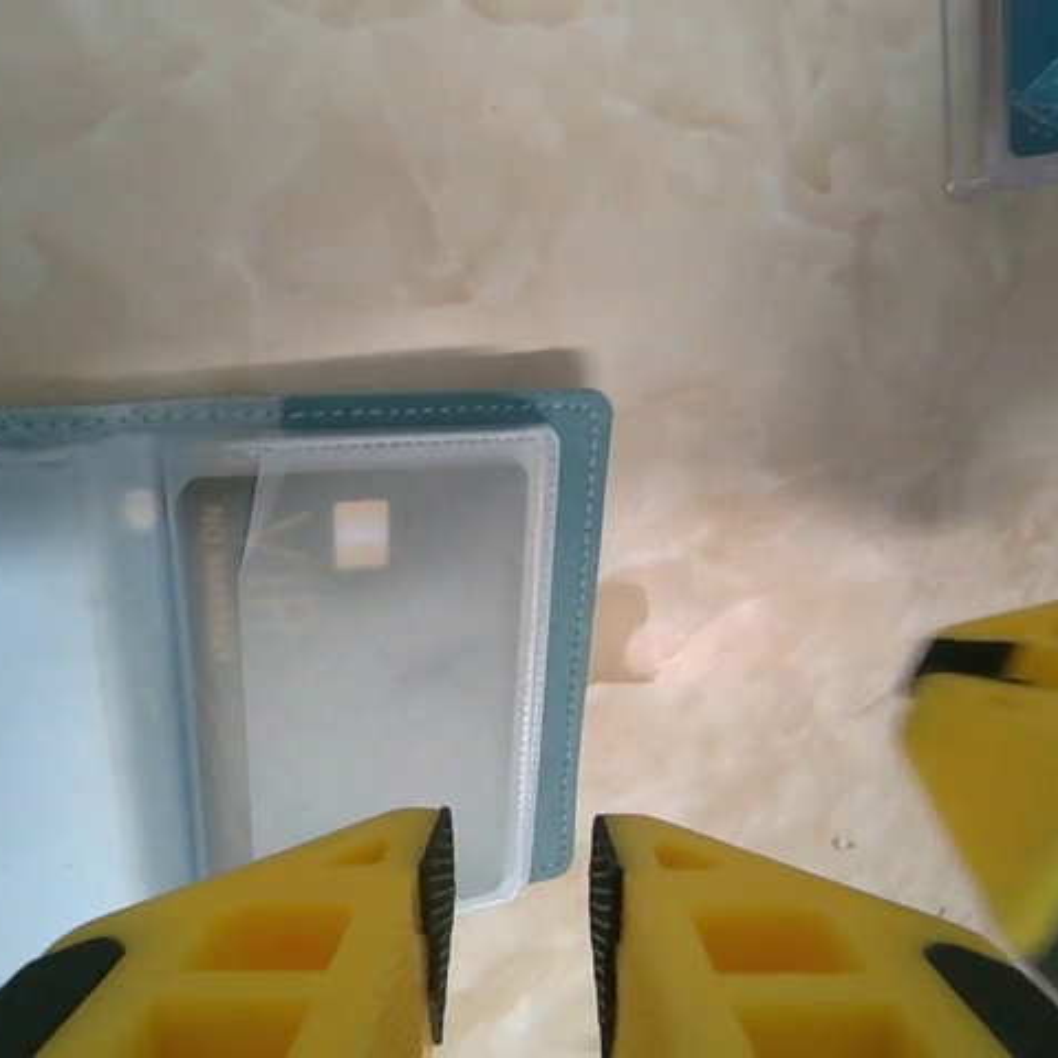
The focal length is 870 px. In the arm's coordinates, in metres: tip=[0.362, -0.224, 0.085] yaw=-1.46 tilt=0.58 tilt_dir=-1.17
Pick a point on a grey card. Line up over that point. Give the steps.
Grey card: pixel (378, 662)
Spot straight below the gripper: (340, 663)
Error right in the image ≈ 0.007 m
Error up in the image ≈ -0.002 m
Image right, in the arm's axes = (cos(yaw), sin(yaw)) = (cos(-1.46), sin(-1.46)) = (0.111, -0.994)
Image up, in the arm's axes = (-sin(yaw), cos(yaw)) = (0.994, 0.111)
Move = error right * image right + error up * image up = 0.007 * (0.111, -0.994) + (-0.002) * (0.994, 0.111) = (-0.001, -0.007) m
Target = tip + move = (0.362, -0.224) + (-0.001, -0.007) = (0.361, -0.231) m
Distance to move = sqrt((-0.001)^2 + (-0.007)^2) = 0.007 m
Lined up already (within 0.02 m)? 0.007 < 0.02, so yes
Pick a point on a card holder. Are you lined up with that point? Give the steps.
Card holder: pixel (25, 662)
Spot straight below the gripper: (340, 663)
Error right in the image ≈ -0.043 m
Error up in the image ≈ 0.009 m
Image right, in the arm's axes = (cos(yaw), sin(yaw)) = (cos(-1.46), sin(-1.46)) = (0.111, -0.994)
Image up, in the arm's axes = (-sin(yaw), cos(yaw)) = (0.994, 0.111)
Move = error right * image right + error up * image up = -0.043 * (0.111, -0.994) + 0.009 * (0.994, 0.111) = (0.004, 0.044) m
Target = tip + move = (0.362, -0.224) + (0.004, 0.044) = (0.366, -0.180) m
Distance to move = sqrt(0.004^2 + 0.044^2) = 0.044 m
Lined up (within 0.02 m)? 0.044 >= 0.02, so no
